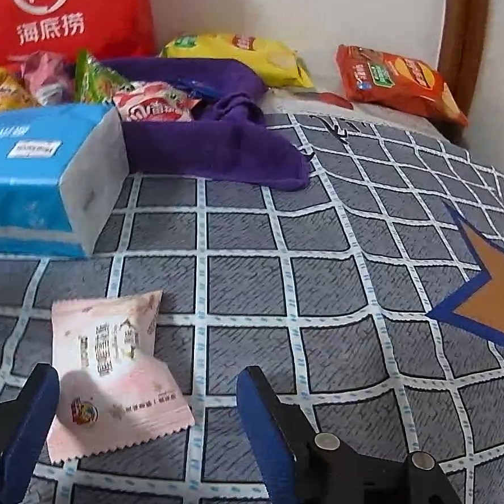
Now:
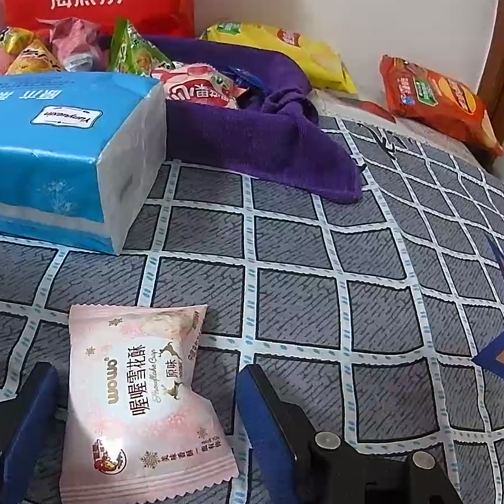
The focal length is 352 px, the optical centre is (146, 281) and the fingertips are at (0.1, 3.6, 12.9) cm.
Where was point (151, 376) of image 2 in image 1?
[113, 345]
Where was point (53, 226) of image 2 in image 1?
[33, 239]
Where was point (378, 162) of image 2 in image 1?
[329, 149]
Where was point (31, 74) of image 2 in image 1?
[6, 111]
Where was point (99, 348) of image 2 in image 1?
[74, 330]
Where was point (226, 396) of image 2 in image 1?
[183, 363]
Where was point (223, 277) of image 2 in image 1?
[177, 267]
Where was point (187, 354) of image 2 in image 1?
[145, 328]
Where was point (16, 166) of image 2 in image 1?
out of view
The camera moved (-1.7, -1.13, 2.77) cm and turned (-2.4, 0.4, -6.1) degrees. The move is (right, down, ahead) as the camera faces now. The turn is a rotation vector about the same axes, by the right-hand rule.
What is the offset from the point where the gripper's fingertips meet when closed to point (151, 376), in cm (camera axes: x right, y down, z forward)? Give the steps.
In image 1: (113, 345)
Lens distortion: small
Corrected for the turn = (113, 345) rotated by (2.4, -0.4, 6.1) degrees = (105, 326)
Shift in y = 326 - 376 = -50 px
Pixels from centre = 326 - 281 = 45 px
Depth = (focal length * move down - pixels from centre * move ahead) / shift = (352 * (-1.13) - 45 * 2.77) / (-50) = (-397.76 - 124.65) / (-50) = -522.41 / (-50) = 10.4 cm
Right of the camera = (x - centre x) * depth / focal length = (151 - 146) * 10.4 / 352 = 0.1 cm
Down from the camera = (y - centre y) * depth / focal length = (376 - 281) * 10.4 / 352 = 2.8 cm
Offset = (right, down, depth) - fingertips = (0.1, 2.8, 10.4) - (0.1, 3.6, 12.9) = (0.0, -0.8, -2.5) cm
Between the fingers? maybe
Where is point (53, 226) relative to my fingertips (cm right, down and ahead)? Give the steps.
In image 1: (33, 239)
Lens distortion: too large to triangulate
Depth by eye ~ 15.0 cm
Right of the camera = (x - centre x) * depth / focal length = (53 - 146) * 15.0 / 352 = -4.0 cm
Down from the camera = (y - centre y) * depth / focal length = (226 - 281) * 15.0 / 352 = -2.3 cm
Offset = (right, down, depth) - fingertips = (-4.0, -2.3, 15.0) - (0.1, 3.6, 12.9) = (-4.1, -5.9, 2.1) cm
Between the fingers? no
